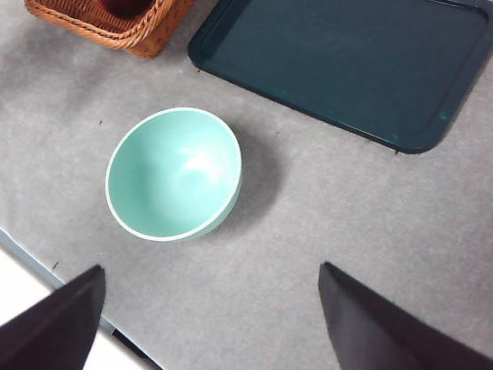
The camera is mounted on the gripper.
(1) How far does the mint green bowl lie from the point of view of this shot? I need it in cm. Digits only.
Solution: 38.9
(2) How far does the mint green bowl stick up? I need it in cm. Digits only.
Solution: 5.7
